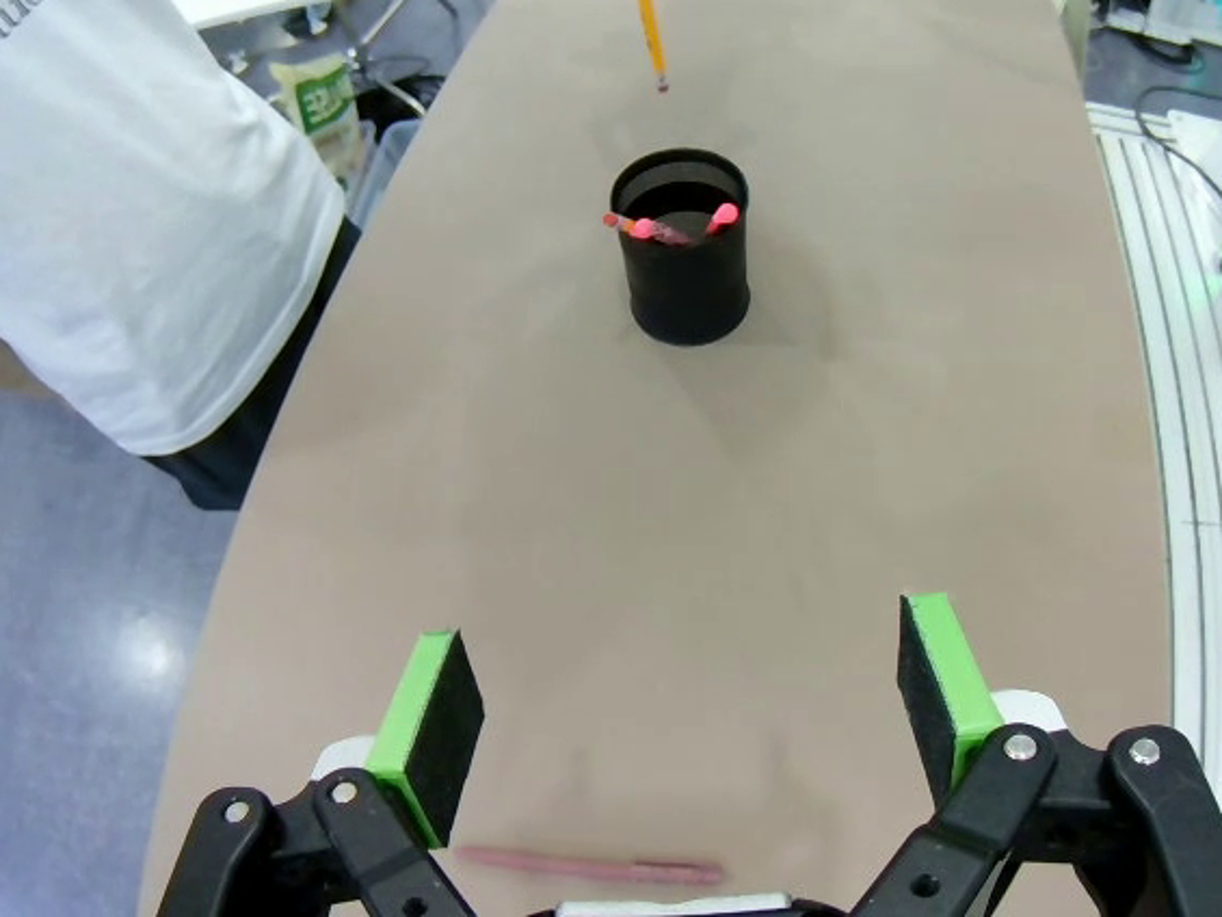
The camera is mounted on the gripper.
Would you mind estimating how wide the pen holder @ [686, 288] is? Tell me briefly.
2.9 in, roughly.
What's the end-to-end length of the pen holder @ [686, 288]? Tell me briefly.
Probably 5.0 in.
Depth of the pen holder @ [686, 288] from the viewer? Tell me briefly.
Around 18.4 in.
